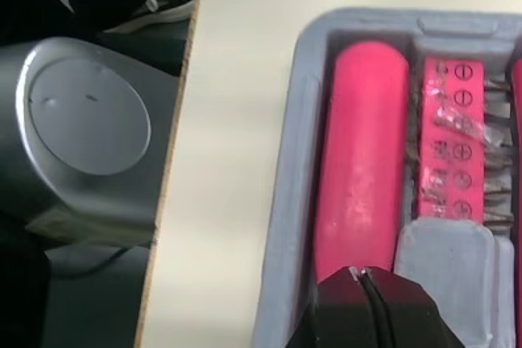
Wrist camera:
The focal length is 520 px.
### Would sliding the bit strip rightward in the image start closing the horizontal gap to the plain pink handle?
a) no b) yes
a

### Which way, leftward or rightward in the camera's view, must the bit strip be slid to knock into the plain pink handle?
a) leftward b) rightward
a

